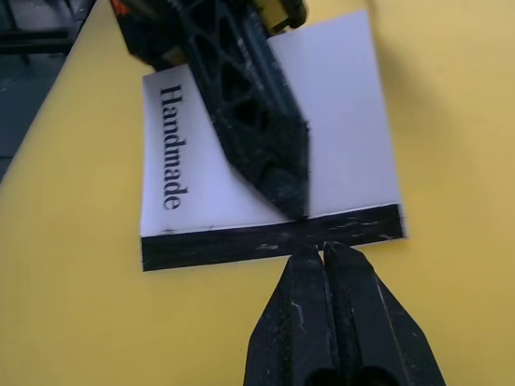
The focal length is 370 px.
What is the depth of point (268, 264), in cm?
11.0
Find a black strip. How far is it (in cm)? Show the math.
Pixel: (378, 223)
Opposite edges: (143, 256), (401, 221)
Size in the image = √((401 - 143)² + (256 - 221)²) = 260 px
Physical size ≈ 8.0 cm
Distance from the camera = focal length × physical size / size in the image = 370 × 8.0 / 260 = 11.4 cm
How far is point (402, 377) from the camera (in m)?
0.06
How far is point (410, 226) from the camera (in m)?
0.11
